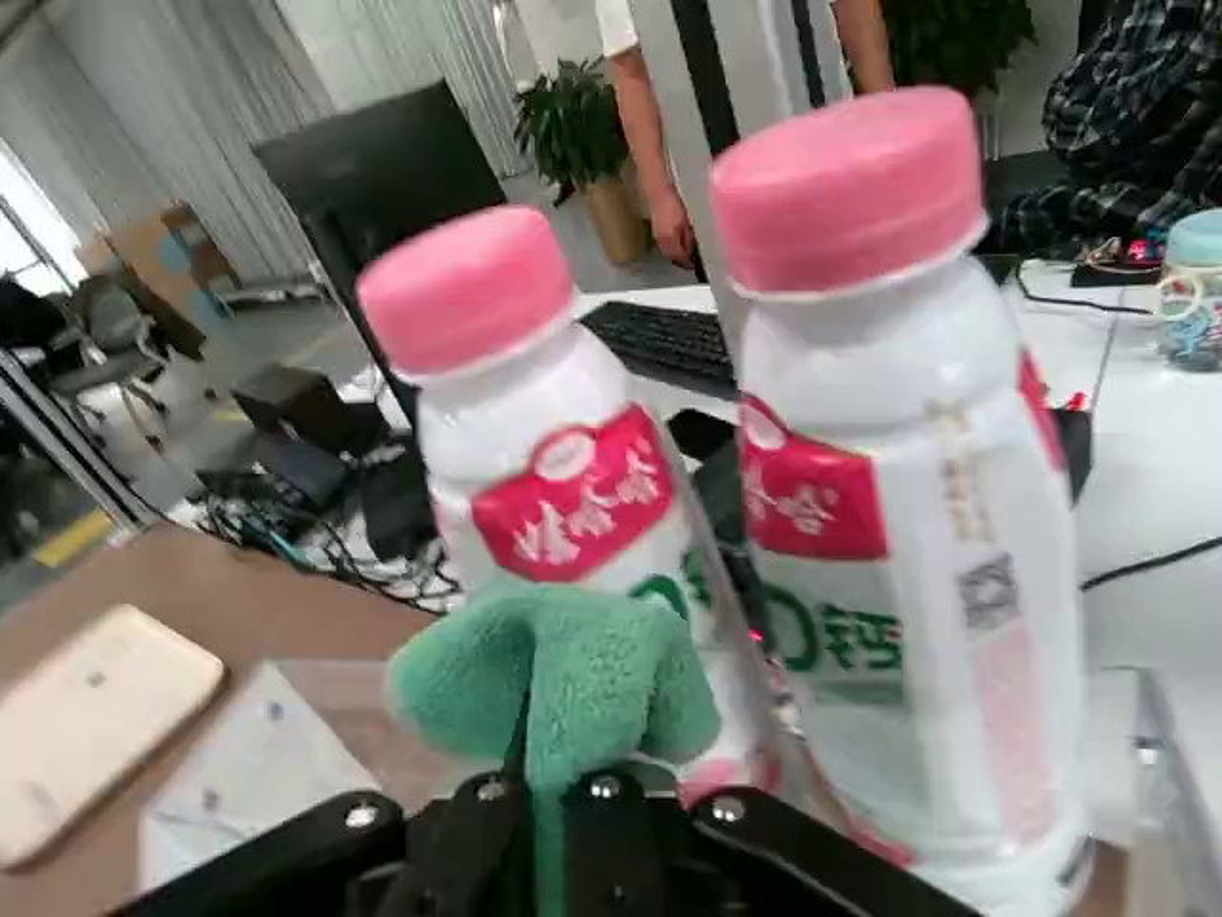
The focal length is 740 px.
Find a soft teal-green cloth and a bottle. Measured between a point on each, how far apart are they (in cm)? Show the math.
Soft teal-green cloth: at (608, 663), depth ≈ 12.9 cm
Bottle: at (905, 486), depth ≈ 11.7 cm
Offset in the image plane ≈ 5.7 cm
Depth offset = 12.9 - 11.7 = 1.2 cm
Straight-line distance = √(offset in the image plane² + depth offset²) = √(5.7² + 1.2²) = 5.8 cm
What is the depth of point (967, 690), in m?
0.136
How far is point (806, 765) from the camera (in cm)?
21.3
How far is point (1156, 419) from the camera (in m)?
0.593
